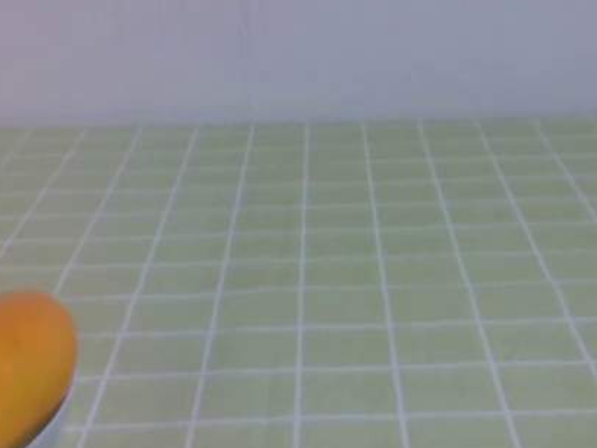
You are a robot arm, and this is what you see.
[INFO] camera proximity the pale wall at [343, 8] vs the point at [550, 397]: the point at [550, 397]
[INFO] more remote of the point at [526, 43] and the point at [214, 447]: the point at [526, 43]
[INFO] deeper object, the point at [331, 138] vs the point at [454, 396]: the point at [331, 138]
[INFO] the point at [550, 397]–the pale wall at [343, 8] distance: 44.3cm
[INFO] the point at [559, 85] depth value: 80.6cm
